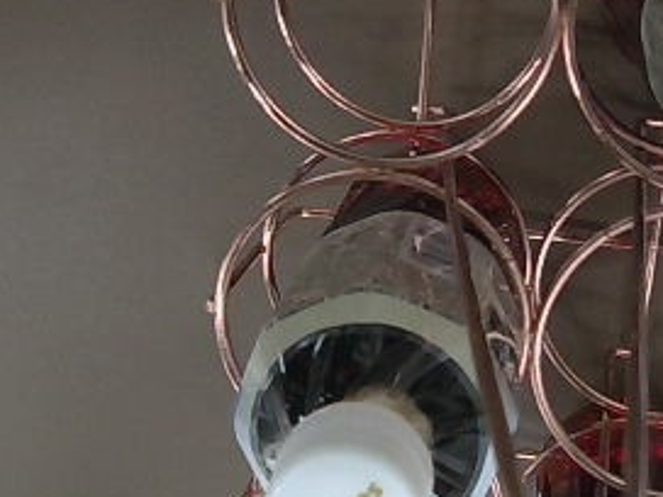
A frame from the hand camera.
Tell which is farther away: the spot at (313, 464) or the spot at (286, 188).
Of the two, the spot at (313, 464) and the spot at (286, 188), the farther is the spot at (286, 188).

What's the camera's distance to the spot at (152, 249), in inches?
The z-distance from the camera to the spot at (152, 249) is 18.5 inches.

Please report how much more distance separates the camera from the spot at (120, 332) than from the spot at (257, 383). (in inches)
Along the depth axis, the spot at (120, 332) lies beyond the spot at (257, 383) by 8.3 inches.

